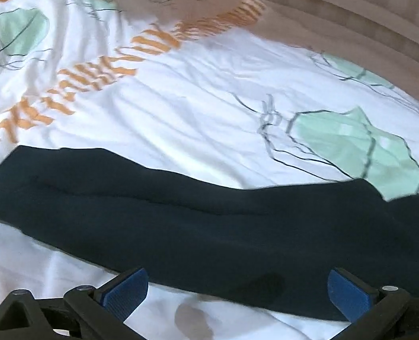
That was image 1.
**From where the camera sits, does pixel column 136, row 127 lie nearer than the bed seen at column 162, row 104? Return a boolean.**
true

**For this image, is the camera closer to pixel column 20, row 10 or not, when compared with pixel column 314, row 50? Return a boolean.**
true

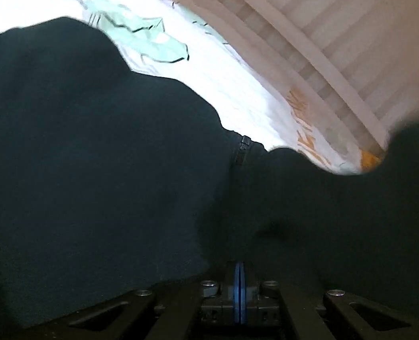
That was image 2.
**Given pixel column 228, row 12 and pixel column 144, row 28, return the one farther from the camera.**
pixel column 228, row 12

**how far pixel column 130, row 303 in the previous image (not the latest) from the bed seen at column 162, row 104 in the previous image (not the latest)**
28 centimeters

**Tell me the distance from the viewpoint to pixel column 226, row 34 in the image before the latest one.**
70 centimeters

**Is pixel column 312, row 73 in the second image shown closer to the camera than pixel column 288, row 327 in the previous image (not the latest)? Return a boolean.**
false

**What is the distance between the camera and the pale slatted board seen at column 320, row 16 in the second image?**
103 centimeters

